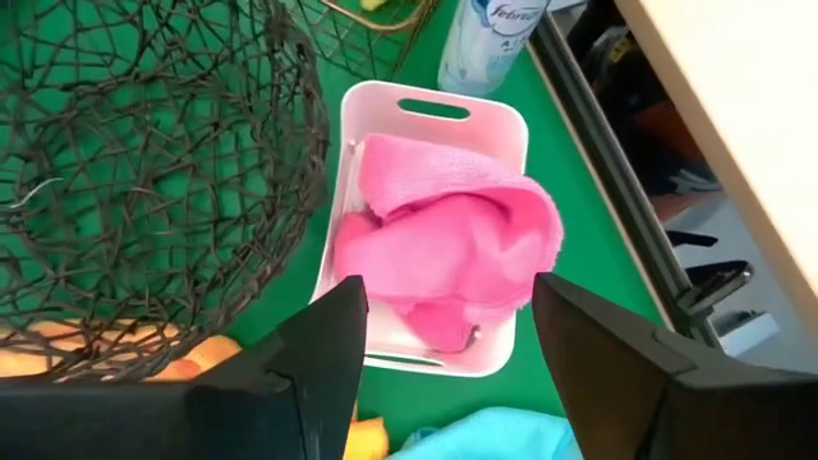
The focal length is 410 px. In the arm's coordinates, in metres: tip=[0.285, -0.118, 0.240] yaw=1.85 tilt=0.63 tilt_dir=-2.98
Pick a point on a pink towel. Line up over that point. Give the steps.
Pink towel: pixel (453, 240)
Spot straight below the gripper: (397, 328)
Gap right in the picture ≈ 0.035 m
Gap up in the picture ≈ 0.058 m
Picture right, in the arm's axes = (cos(yaw), sin(yaw)) = (cos(1.85), sin(1.85)) = (-0.276, 0.961)
Picture up, in the arm's axes = (-sin(yaw), cos(yaw)) = (-0.961, -0.276)
Move = gap right × picture right + gap up × picture up = 0.035 × (-0.276, 0.961) + 0.058 × (-0.961, -0.276) = (-0.065, 0.018) m
Goal = tip + move = (0.285, -0.118) + (-0.065, 0.018) = (0.220, -0.100) m
Distance to move = √((-0.065)² + 0.018²) = 0.067 m
Lined up before moving (within 0.02 m)? 0.067 ≥ 0.02, so no
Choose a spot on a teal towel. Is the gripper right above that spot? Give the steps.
Teal towel: pixel (501, 433)
Spot straight below the gripper: (397, 328)
Gap right in the picture ≈ 0.084 m
Gap up in the picture ≈ -0.082 m
Picture right, in the arm's axes = (cos(yaw), sin(yaw)) = (cos(1.85), sin(1.85)) = (-0.276, 0.961)
Picture up, in the arm's axes = (-sin(yaw), cos(yaw)) = (-0.961, -0.276)
Move = gap right × picture right + gap up × picture up = 0.084 × (-0.276, 0.961) + (-0.082) × (-0.961, -0.276) = (0.056, 0.103) m
Goal = tip + move = (0.285, -0.118) + (0.056, 0.103) = (0.341, -0.015) m
Distance to move = √(0.056² + 0.103²) = 0.117 m
Lined up (within 0.02 m)? 0.117 ≥ 0.02, so no
